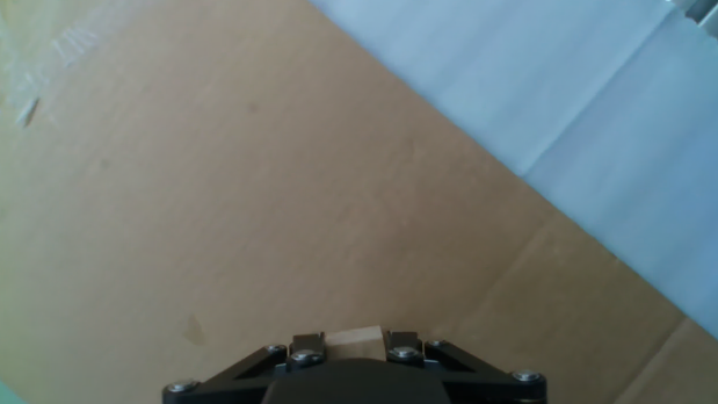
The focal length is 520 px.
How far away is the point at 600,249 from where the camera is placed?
0.282m

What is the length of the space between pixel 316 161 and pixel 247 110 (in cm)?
4.9

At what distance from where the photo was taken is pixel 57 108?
31.2 cm

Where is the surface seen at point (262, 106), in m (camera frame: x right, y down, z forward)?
(-0.055, -0.055, 0.299)

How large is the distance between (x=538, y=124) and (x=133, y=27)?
0.238m

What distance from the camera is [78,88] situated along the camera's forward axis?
31.0 cm

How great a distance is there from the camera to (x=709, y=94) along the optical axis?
280 mm

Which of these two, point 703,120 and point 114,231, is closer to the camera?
point 703,120

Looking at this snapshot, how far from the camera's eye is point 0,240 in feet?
1.038

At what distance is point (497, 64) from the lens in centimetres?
29.1

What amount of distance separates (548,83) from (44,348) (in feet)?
1.079

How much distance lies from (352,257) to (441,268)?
0.050 m

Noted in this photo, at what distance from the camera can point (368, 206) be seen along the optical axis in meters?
0.293

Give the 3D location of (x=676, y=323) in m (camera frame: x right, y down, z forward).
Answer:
(0.168, 0.064, 0.278)

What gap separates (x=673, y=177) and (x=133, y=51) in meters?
0.310

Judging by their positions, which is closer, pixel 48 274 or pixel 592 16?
pixel 592 16

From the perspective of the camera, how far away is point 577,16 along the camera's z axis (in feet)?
0.941

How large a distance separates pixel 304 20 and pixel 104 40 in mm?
118

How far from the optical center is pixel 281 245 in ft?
0.977

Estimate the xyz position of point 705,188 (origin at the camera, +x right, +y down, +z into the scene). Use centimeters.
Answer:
(18.6, -0.7, 28.0)
